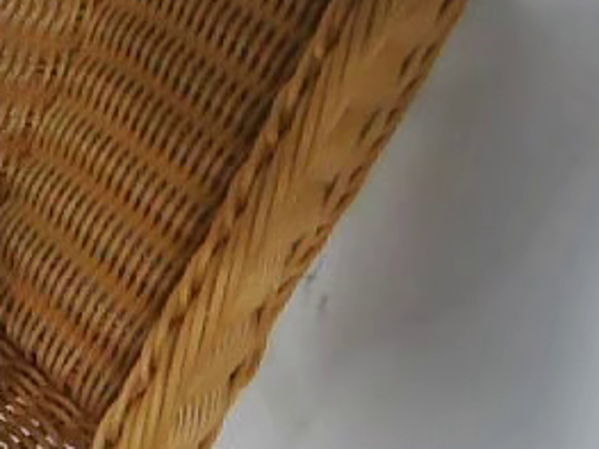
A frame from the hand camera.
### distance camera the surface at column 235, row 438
37.4 cm

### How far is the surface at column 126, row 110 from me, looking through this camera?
40.7 cm

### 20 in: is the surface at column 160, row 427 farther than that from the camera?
nope

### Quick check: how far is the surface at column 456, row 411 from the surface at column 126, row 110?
15.6 cm

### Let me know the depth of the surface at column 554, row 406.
32.8 cm

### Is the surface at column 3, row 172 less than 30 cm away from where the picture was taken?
nope

